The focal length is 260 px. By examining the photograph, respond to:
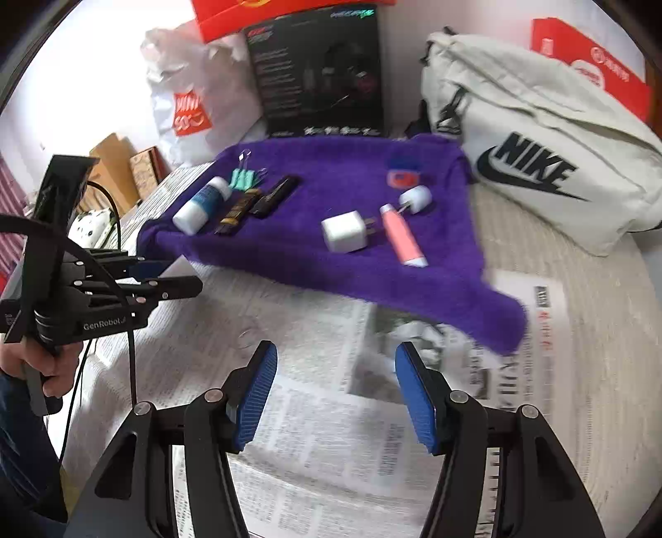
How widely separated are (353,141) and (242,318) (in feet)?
0.831

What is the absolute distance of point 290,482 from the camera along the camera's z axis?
0.116m

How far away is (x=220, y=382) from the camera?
0.543 feet

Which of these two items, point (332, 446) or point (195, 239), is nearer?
point (332, 446)

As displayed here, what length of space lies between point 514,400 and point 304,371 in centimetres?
15.1

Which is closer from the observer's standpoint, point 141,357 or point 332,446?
point 332,446

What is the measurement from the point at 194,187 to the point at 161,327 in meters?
0.193

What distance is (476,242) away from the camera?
172 millimetres

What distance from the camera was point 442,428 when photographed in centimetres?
6.5

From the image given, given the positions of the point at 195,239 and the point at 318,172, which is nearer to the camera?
the point at 195,239

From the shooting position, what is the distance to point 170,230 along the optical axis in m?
0.246

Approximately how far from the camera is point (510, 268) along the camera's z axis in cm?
19.6

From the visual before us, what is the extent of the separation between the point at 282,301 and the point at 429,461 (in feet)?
0.527

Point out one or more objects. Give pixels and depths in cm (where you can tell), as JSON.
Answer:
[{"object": "black box", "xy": [316, 70], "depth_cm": 28.2}, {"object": "pale Nike bag", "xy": [538, 149]}, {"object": "white cap", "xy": [418, 198], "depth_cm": 22.6}, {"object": "white charger plug", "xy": [345, 231], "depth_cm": 20.0}, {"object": "white shopping bag", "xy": [186, 95], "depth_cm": 27.0}, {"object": "small blue-lidded jar", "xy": [403, 176], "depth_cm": 25.3}]

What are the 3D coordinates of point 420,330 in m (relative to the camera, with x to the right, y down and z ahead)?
(0.060, 0.035, 0.175)

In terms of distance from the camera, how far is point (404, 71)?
12.47 inches

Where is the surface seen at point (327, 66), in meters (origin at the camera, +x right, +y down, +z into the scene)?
(-0.015, -0.316, 0.274)

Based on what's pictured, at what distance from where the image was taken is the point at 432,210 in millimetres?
241
